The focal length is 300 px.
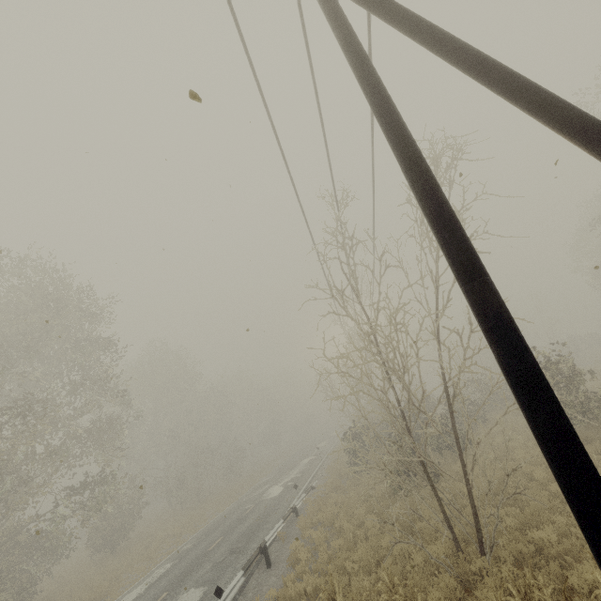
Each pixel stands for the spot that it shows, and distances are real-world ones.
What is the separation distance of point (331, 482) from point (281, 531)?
4.46m

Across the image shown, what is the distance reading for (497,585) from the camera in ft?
21.8

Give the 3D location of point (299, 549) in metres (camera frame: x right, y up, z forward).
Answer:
(-0.06, -10.22, 12.32)

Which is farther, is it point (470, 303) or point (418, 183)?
point (418, 183)

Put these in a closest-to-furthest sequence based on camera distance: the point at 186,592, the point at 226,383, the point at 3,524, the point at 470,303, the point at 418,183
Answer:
the point at 470,303, the point at 418,183, the point at 186,592, the point at 3,524, the point at 226,383

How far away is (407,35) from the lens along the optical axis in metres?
3.73

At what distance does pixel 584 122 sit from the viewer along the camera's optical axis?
2783 millimetres

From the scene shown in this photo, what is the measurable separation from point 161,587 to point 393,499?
426 inches

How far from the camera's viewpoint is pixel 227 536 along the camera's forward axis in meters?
16.6

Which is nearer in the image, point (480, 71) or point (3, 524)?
point (480, 71)

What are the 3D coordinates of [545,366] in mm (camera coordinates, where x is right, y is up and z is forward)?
(10952, -2964, 13453)

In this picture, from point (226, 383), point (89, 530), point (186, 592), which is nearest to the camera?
point (186, 592)

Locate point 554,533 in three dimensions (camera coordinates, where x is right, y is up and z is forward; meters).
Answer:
(6.54, -6.01, 7.73)

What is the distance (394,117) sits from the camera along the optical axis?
3242 mm

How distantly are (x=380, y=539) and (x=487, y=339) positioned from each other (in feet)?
34.6

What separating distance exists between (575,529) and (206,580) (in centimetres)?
1284

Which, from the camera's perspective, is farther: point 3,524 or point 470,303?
point 3,524

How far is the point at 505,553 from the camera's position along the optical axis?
7.32m

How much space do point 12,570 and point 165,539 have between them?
836 cm

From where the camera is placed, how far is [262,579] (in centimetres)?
1103

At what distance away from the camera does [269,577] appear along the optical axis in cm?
1105

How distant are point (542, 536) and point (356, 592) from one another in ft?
15.8
